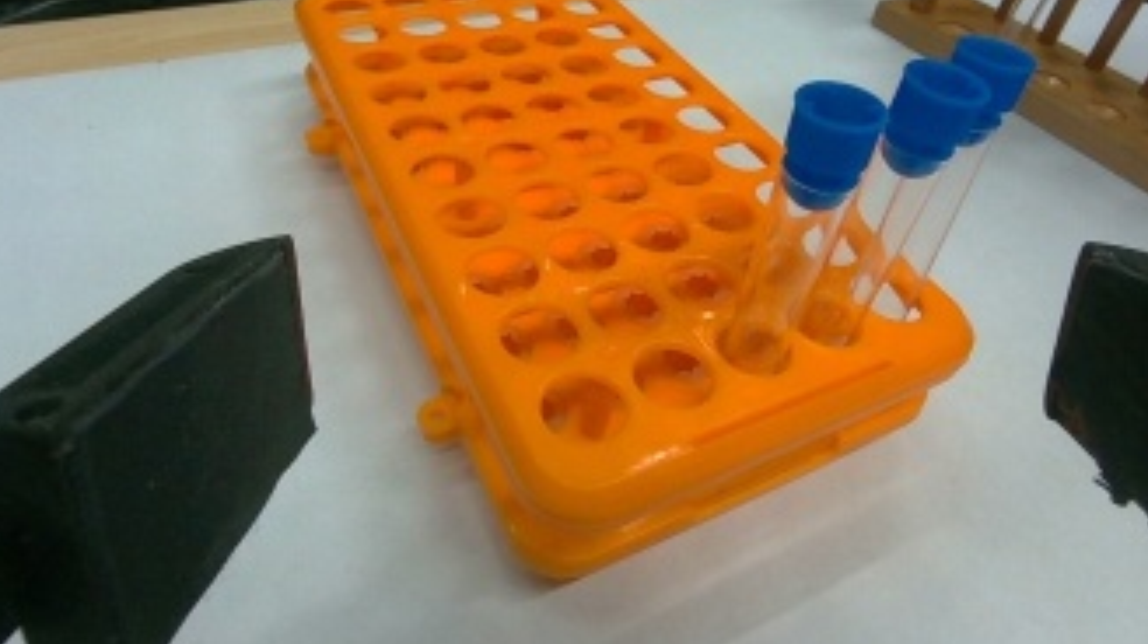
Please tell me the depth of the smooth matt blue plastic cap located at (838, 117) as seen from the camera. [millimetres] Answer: 137 millimetres
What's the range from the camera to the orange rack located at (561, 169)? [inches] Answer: 8.9 inches
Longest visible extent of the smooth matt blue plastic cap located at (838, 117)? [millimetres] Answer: 22 millimetres
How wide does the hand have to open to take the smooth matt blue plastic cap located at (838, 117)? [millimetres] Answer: 14 millimetres
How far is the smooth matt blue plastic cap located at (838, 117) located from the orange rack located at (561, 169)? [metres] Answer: 0.104 metres
